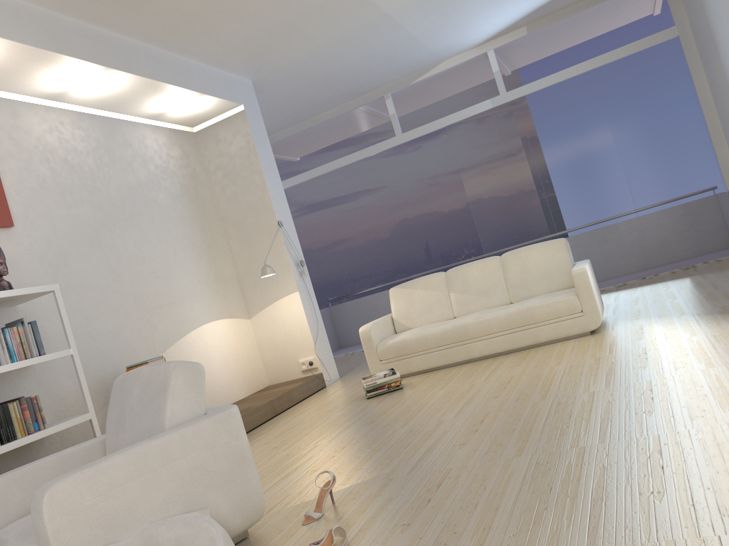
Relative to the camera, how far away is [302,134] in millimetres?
9891

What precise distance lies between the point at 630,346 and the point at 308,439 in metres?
2.34

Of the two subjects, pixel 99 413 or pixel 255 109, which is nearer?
pixel 99 413

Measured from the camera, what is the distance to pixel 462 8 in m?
7.02

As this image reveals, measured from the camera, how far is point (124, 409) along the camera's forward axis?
2.95 metres

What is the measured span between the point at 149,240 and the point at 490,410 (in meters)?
3.80

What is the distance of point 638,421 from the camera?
9.17 ft

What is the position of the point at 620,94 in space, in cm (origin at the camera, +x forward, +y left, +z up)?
(787, -319, 223)

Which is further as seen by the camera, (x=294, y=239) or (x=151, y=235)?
(x=294, y=239)

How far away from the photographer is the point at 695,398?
9.45 feet

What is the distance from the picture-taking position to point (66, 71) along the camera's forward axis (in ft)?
16.4

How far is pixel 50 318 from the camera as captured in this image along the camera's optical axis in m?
4.83

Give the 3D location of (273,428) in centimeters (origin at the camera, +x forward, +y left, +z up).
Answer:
(532, 76, -131)

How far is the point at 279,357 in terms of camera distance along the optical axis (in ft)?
23.2

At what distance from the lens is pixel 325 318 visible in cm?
1067

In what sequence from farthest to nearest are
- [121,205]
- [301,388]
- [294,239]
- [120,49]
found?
[294,239]
[301,388]
[121,205]
[120,49]

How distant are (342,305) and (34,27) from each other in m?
6.98

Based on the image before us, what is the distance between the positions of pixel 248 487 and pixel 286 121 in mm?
7246

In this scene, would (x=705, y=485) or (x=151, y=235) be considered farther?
(x=151, y=235)

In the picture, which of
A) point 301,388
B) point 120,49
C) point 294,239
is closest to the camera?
point 120,49

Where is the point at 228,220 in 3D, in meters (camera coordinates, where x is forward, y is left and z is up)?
(7.16, 1.54, 0.60)

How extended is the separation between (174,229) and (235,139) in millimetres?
1302

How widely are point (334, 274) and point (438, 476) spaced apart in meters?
10.8
